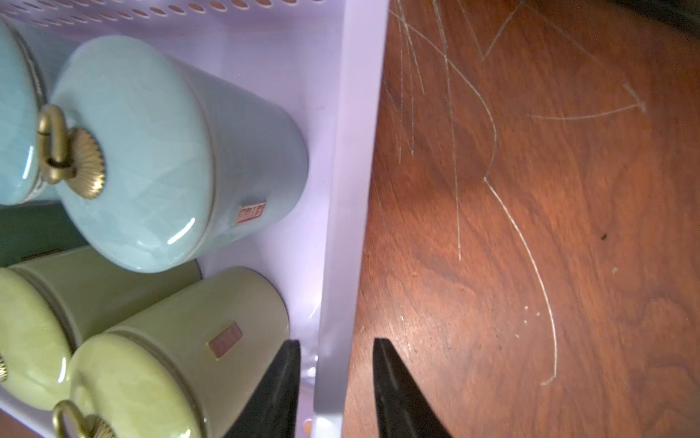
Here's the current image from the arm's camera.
- How far away from the viewer does the yellow-green canister seen at (190, 342) sit?
- 11.4 centimetres
- How far away from the viewer does the surface at (83, 165) sit?
- 8.2 centimetres
- How far away from the viewer does the surface at (384, 375) sit?
- 7.9 centimetres
